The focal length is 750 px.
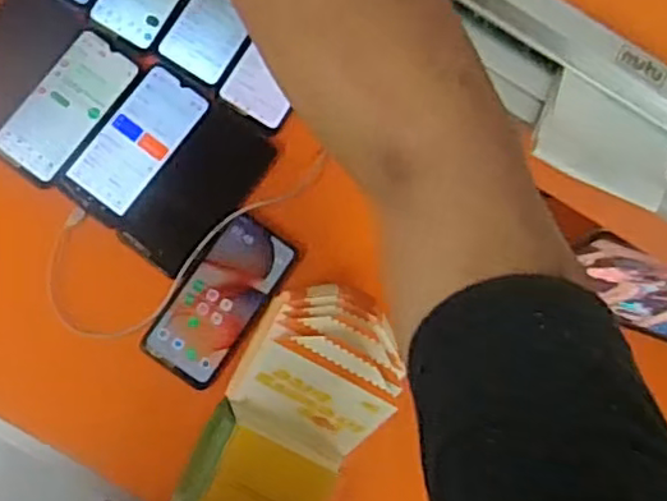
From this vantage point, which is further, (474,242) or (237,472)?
(237,472)

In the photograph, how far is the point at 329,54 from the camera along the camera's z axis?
0.34 meters

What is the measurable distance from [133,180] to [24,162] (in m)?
0.11

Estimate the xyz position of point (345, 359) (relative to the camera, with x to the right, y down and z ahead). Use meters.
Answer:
(0.007, 0.079, 0.545)

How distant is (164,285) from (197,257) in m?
0.04

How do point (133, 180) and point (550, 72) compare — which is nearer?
point (550, 72)

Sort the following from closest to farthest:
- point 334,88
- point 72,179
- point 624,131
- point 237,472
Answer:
1. point 334,88
2. point 624,131
3. point 237,472
4. point 72,179

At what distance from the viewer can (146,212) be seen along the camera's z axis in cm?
73.5

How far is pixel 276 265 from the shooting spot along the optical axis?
751mm

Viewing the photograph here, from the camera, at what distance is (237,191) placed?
2.470 feet

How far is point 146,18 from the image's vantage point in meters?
0.77

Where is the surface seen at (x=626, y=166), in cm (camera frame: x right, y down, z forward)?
(16.5, -4.7, 46.8)

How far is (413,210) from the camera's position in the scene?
0.33 meters

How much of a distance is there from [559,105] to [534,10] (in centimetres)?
5.4

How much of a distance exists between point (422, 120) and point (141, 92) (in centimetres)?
49.6

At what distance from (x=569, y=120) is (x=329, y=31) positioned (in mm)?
181

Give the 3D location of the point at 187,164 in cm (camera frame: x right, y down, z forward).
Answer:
(-14.9, -8.6, 75.2)

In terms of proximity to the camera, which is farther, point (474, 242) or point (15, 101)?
point (15, 101)

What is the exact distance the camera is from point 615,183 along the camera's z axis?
1.531 feet

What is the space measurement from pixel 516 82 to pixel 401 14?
15.7 cm

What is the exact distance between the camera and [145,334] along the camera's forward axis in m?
0.71

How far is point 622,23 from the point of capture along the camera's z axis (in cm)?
50.8

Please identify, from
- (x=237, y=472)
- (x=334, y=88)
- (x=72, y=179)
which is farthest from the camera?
(x=72, y=179)
